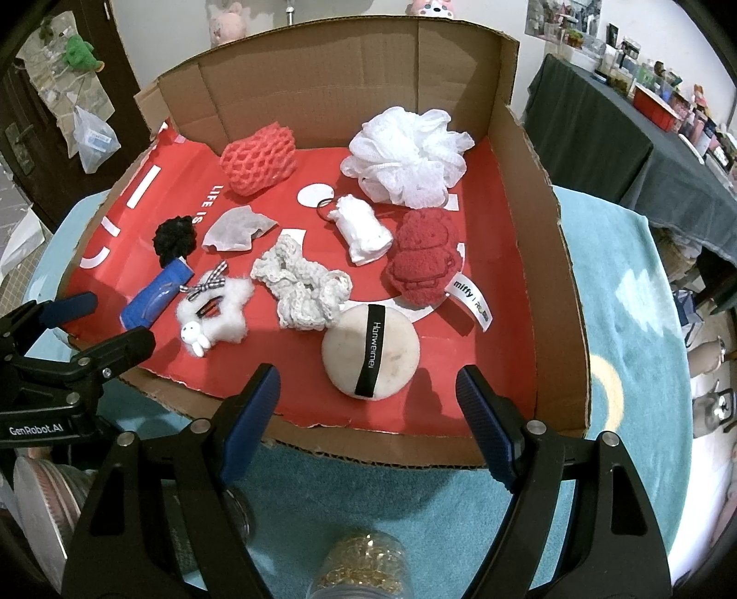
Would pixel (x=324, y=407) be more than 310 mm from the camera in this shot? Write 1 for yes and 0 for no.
0

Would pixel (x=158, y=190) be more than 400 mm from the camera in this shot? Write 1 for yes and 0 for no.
0

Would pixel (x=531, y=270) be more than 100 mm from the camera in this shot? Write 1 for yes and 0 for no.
1

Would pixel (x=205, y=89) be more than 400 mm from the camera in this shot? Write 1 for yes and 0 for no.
0

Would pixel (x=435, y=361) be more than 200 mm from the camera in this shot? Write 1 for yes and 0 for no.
0

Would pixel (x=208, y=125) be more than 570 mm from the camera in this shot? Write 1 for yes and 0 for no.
0

